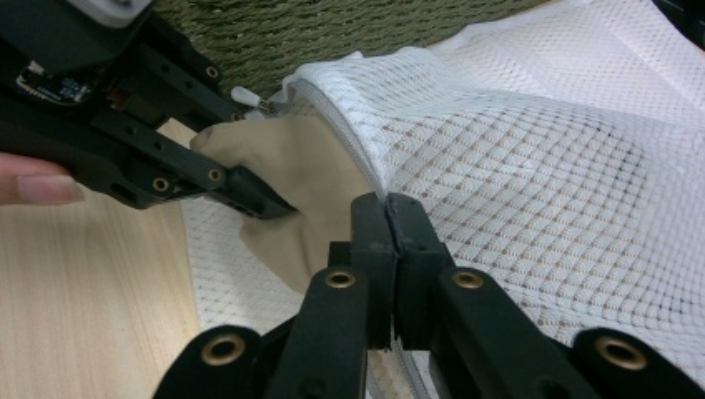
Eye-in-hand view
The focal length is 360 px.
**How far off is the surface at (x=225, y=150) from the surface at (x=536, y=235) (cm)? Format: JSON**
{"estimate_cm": 15.5}

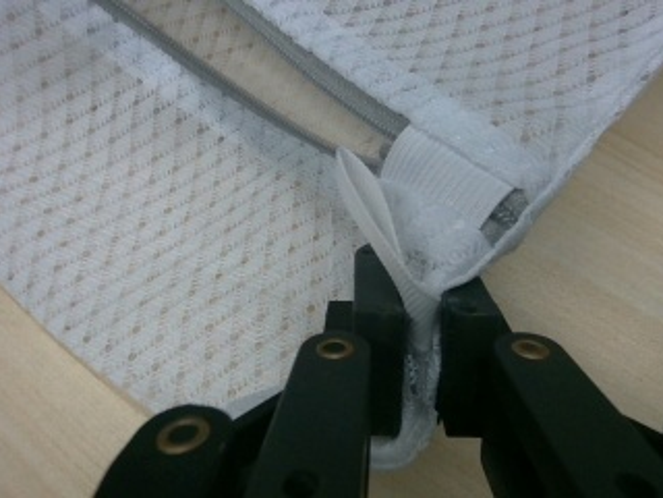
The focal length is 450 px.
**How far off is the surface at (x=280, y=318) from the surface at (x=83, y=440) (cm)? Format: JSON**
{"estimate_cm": 6.0}

